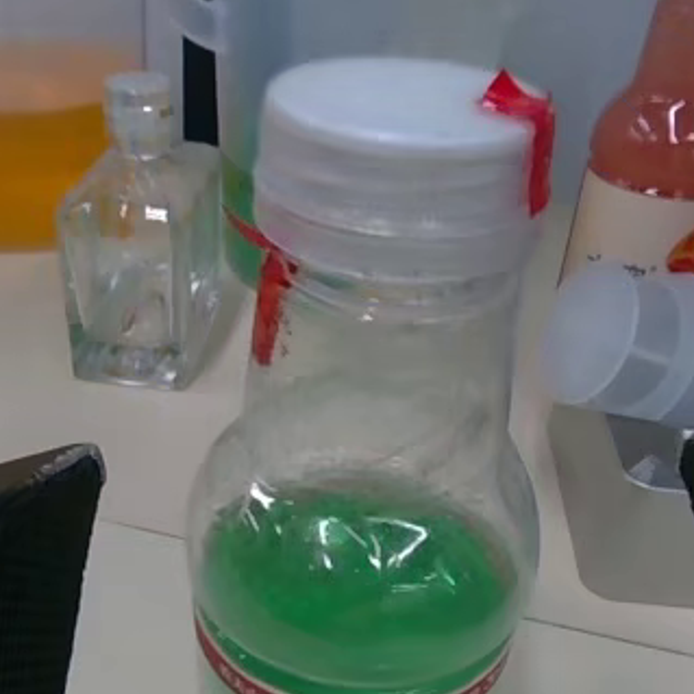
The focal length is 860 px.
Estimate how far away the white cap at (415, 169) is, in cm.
11.0
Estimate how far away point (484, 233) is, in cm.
10.4
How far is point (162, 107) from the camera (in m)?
0.363
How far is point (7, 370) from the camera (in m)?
0.392
